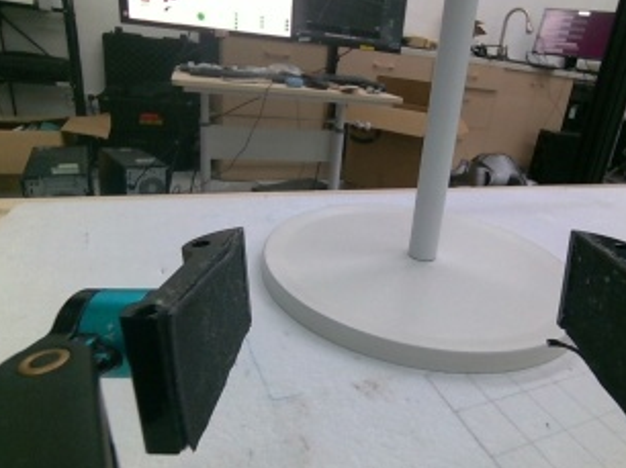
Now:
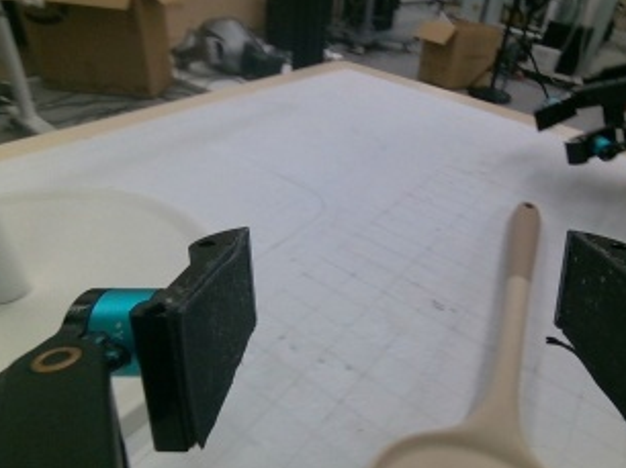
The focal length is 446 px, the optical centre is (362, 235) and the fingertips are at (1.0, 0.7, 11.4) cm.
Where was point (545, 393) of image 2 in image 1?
out of view
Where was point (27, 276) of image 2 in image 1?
[436, 249]
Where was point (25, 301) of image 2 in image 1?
[433, 263]
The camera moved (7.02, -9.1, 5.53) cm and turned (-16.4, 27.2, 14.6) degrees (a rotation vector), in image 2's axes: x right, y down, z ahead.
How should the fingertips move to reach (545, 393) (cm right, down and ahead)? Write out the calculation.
Same point in image 1: out of view, so can't triangulate
Depth by eye ≈ 22.6 cm
Right of the camera = (x − centre x) × depth / focal length = (545 − 362) × 22.6 / 446 = 9.3 cm
Down from the camera = (y − centre y) × depth / focal length = (393 − 235) × 22.6 / 446 = 8.0 cm
From the fingertips = (right, down, depth) − fingertips = (9.3, 8.0, 22.6) − (1.0, 0.7, 11.4) = (8.3, 7.3, 11.2) cm
Between the fingers? no
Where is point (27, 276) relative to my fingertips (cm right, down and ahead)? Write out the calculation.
Same point in image 1: (436, 249)
Lens distortion: small
With the camera's turn undone = (436, 249) rotated by (16.4, -27.2, -14.6) degrees = (202, 124)
Disparity in x = 202 − 27 = 175 px
Pixels from centre = 202 − 362 = -160 px
Depth = (focal length × move right − pixels from centre × move ahead) / disparity = (446 × 7.02 − (-160) × 5.53) / 175 = (3130.92 − (-884.8)) / 175 = 4015.72 / 175 = 22.9 cm
Right of the camera ≈ -17.4 cm
Down from the camera ≈ 2.2 cm
From the fingertips = (right, down, depth) − fingertips = (-17.4, 2.2, 22.9) − (1.0, 0.7, 11.4) = (-18.4, 1.5, 11.5) cm
Between the fingers? no
